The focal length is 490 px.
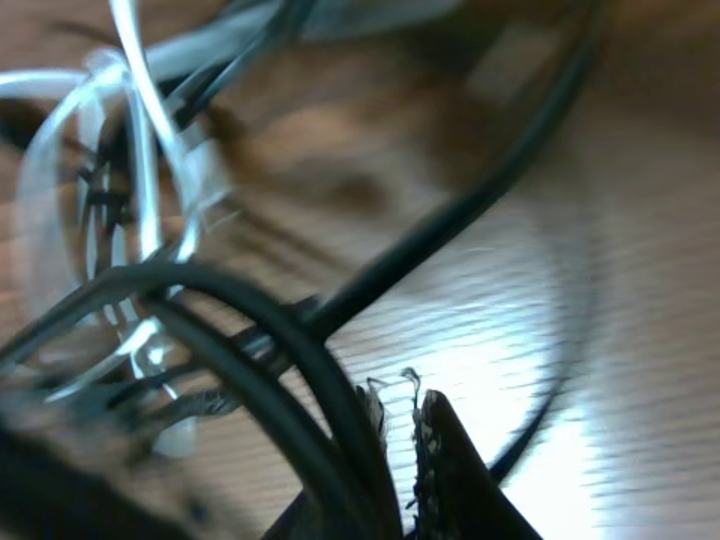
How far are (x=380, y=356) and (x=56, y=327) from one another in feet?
0.44

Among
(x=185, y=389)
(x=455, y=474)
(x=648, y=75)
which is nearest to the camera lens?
(x=455, y=474)

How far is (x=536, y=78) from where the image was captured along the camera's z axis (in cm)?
13.0

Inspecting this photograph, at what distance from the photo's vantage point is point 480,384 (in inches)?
6.34

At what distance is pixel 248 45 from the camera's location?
151 millimetres

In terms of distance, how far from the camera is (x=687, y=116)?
122 mm

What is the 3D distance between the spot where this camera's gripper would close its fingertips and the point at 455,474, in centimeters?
2.9

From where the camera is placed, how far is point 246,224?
16.9 centimetres

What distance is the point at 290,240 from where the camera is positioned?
0.17 meters

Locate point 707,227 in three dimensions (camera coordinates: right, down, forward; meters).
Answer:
(0.097, -0.012, 0.128)

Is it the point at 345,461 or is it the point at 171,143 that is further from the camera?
the point at 171,143

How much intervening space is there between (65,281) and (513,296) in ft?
0.56

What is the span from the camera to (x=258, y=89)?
0.15m

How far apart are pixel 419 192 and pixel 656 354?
8.8 cm

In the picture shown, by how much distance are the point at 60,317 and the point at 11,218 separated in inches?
1.68

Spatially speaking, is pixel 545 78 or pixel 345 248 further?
pixel 345 248

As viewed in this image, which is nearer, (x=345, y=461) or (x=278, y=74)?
(x=345, y=461)

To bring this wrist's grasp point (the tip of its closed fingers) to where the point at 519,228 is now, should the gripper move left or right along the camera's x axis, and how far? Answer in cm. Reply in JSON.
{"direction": "right", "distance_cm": 4.1}

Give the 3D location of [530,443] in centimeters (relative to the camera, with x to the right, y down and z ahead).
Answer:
(5.8, 5.9, 16.2)

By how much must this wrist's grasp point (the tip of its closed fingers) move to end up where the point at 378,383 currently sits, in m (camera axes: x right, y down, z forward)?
(0.000, 0.006, 0.078)

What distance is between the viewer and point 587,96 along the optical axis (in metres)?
0.13

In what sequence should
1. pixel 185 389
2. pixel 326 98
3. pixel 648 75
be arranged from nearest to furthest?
pixel 648 75, pixel 326 98, pixel 185 389

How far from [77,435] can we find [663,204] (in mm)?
247

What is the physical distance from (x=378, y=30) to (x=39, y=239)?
0.504ft

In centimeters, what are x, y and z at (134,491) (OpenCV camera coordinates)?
(-10.1, 9.9, 22.5)

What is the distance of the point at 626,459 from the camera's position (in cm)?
15.4

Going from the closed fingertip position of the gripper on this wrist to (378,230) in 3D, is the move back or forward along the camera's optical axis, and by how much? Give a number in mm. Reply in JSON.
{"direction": "forward", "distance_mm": 62}
